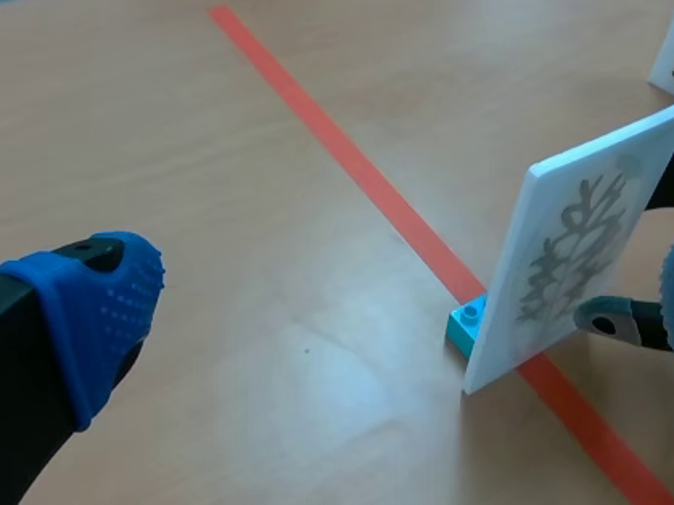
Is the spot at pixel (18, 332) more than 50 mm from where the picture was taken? yes
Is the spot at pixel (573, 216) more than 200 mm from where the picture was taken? yes
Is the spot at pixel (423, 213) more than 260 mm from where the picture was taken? yes
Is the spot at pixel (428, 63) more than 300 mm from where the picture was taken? yes
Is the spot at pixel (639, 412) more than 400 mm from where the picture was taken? no
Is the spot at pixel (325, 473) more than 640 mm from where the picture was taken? no
